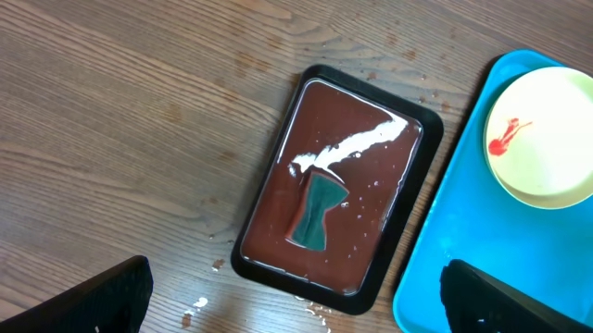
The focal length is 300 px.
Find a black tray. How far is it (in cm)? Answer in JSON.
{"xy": [355, 303], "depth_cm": 39.2}
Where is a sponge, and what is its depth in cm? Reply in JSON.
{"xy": [326, 192], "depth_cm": 39.5}
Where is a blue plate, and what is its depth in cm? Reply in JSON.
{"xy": [525, 243], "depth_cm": 42.1}
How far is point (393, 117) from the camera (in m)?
0.39
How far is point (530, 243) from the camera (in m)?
0.42
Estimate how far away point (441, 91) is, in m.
0.40
